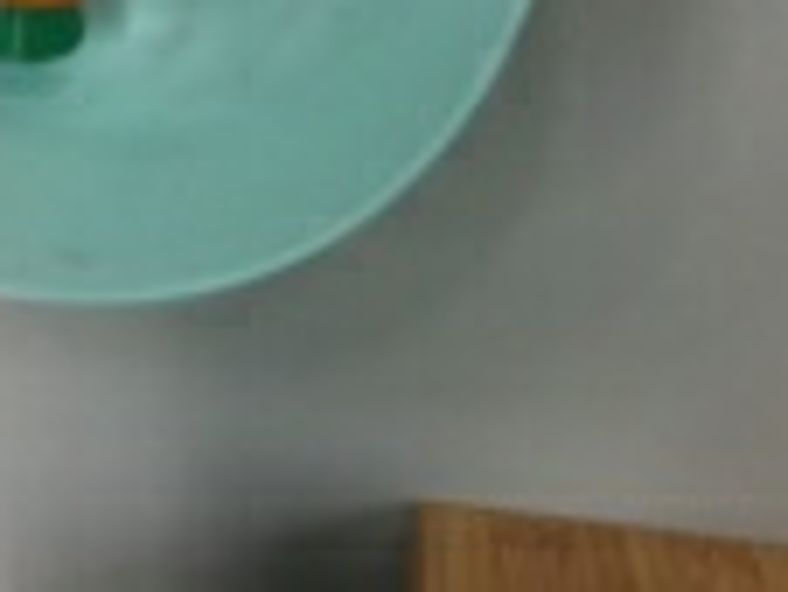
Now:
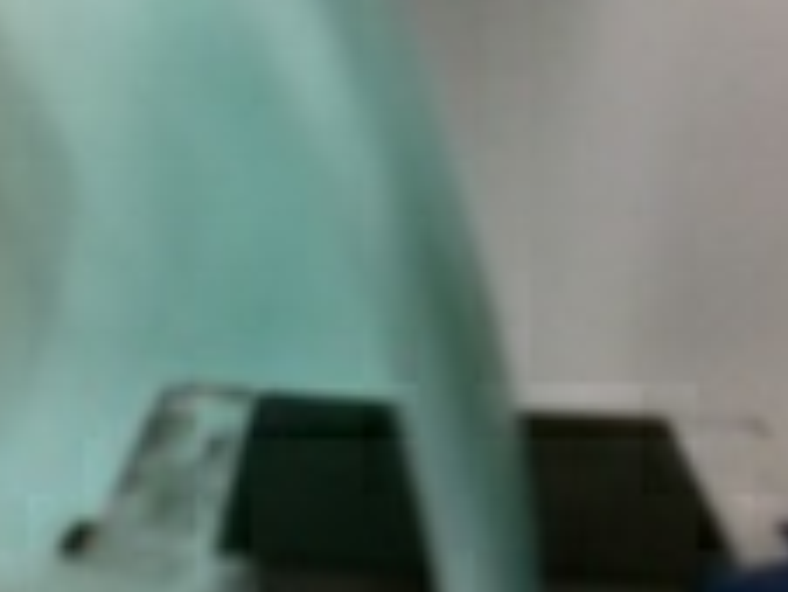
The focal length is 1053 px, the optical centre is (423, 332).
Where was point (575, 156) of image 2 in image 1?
out of view
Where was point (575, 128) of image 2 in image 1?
out of view
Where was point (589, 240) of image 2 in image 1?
out of view
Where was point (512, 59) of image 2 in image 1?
out of view
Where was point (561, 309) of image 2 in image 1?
out of view
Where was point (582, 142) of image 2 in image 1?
out of view
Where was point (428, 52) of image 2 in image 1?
out of view
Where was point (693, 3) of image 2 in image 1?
out of view
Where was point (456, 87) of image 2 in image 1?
out of view
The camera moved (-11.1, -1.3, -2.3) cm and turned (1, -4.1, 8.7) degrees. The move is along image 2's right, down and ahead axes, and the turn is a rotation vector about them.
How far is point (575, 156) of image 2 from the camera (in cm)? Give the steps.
Same point in image 1: out of view, so can't triangulate
Depth by eye ≈ 20.3 cm
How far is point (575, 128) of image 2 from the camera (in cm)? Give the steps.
Same point in image 1: out of view, so can't triangulate
Depth by eye ≈ 20.1 cm
